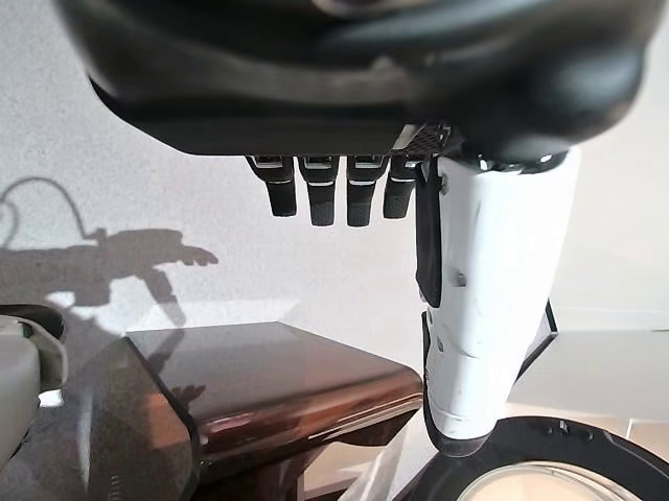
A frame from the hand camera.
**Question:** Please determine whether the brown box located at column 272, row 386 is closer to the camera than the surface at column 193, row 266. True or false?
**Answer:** true

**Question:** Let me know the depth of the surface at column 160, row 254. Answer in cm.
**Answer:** 58.0

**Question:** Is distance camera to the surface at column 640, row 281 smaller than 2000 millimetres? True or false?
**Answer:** true

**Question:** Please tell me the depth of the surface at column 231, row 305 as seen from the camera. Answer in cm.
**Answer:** 64.2

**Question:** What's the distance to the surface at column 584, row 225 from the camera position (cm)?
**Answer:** 149.3

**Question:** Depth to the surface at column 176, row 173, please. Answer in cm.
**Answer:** 62.2

